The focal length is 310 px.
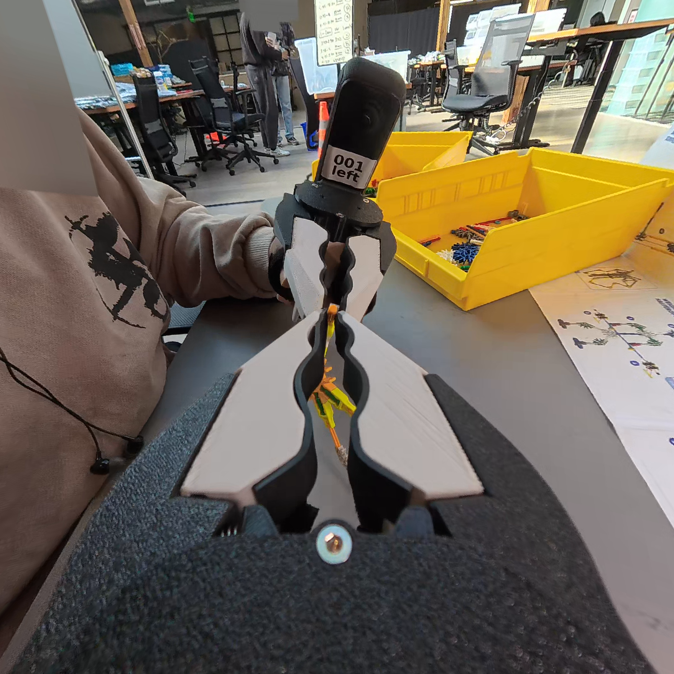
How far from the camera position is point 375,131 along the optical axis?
0.728 ft

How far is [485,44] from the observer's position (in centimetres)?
311.3

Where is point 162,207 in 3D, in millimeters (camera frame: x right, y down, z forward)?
(-218, -159, 390)

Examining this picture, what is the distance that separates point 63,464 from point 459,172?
0.569m

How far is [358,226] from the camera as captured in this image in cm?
24.1

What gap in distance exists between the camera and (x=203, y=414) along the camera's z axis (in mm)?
81

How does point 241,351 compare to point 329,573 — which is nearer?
point 329,573

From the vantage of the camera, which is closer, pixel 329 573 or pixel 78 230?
pixel 329 573

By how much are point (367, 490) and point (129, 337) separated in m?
0.282

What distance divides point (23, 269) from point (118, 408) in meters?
0.117

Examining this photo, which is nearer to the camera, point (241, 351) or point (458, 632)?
point (458, 632)

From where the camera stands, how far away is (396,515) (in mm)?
69

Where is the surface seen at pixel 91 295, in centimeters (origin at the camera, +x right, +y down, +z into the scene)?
(-19.9, -3.3, 25.0)

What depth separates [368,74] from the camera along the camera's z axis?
7.70 inches

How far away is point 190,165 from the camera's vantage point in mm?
4556

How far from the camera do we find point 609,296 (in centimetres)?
36.4

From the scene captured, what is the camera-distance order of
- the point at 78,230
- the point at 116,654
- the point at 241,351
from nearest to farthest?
the point at 116,654 → the point at 78,230 → the point at 241,351

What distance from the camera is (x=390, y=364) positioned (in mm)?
101

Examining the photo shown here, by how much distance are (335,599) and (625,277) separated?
50.7 centimetres

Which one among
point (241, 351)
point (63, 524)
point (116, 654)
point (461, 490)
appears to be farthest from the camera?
point (241, 351)

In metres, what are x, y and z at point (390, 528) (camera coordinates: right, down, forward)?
(0.034, 0.123, 0.193)

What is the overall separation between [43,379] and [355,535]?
0.845ft

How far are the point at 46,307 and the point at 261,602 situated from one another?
0.888 ft
